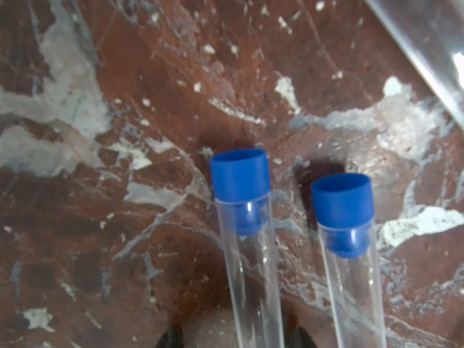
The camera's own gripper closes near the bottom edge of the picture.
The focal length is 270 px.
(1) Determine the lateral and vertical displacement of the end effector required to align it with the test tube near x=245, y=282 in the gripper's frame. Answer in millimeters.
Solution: The gripper should go 3 millimeters right and 22 millimeters up.
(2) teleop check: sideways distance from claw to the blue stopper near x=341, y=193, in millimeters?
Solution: Roughly 27 millimeters right.
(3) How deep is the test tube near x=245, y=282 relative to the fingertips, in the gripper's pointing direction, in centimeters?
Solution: 0.5 centimeters in the pointing direction.
